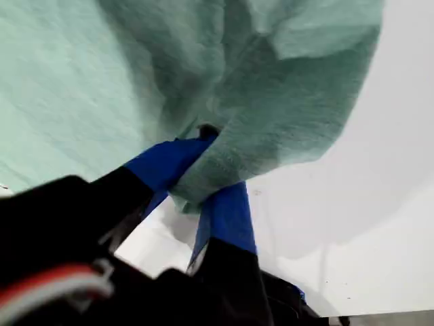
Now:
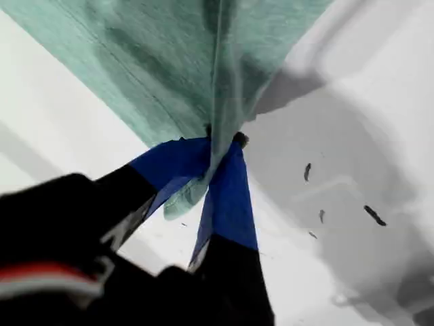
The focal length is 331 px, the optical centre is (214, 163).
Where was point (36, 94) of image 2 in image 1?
out of view
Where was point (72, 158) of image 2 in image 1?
out of view
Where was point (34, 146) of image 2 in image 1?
out of view
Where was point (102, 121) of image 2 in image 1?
out of view
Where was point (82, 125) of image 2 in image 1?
out of view
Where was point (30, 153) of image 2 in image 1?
out of view
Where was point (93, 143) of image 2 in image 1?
out of view
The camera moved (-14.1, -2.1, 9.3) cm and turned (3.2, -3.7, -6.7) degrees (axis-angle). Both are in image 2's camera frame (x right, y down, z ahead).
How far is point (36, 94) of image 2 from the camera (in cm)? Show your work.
Same point in image 1: out of view, so can't triangulate
Estimated depth: about 20.5 cm
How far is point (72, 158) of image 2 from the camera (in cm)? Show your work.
Same point in image 1: out of view, so can't triangulate
Estimated depth: about 23.4 cm
